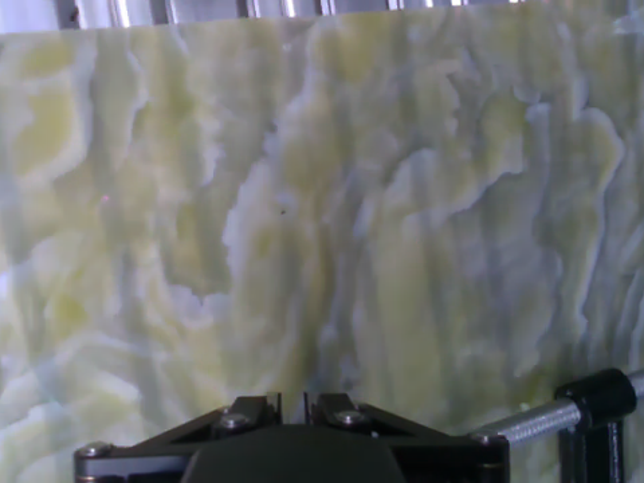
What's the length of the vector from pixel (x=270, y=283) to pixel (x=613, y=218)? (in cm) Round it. approximately 23 cm
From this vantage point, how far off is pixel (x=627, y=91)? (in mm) approximately 380 mm
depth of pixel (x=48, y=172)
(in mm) approximately 253 mm
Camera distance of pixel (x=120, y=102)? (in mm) approximately 262 mm
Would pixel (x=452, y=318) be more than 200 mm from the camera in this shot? yes
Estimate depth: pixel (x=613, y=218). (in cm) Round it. approximately 38 cm
